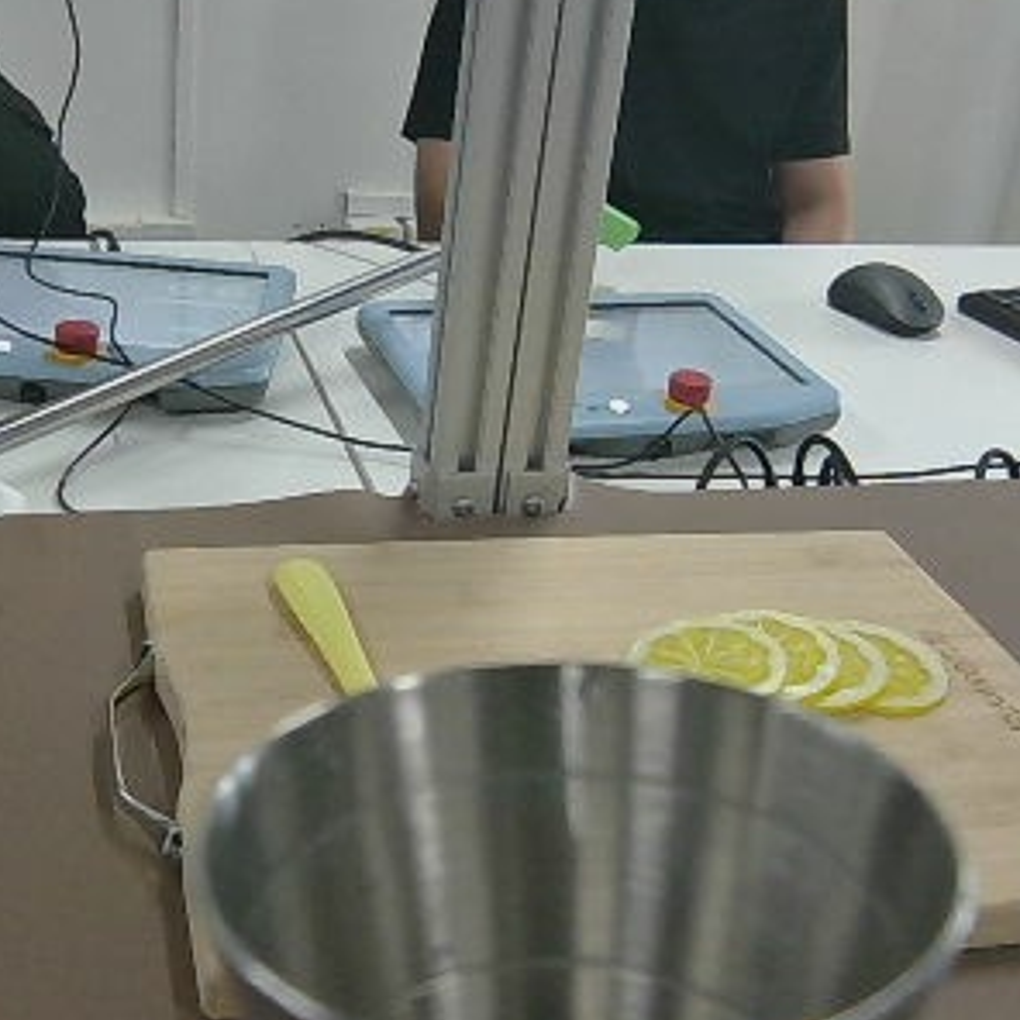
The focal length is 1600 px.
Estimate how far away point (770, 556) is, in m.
0.681
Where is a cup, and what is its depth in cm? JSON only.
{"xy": [580, 935], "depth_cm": 15.3}
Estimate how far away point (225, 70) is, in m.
2.543
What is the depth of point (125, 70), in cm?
249.7
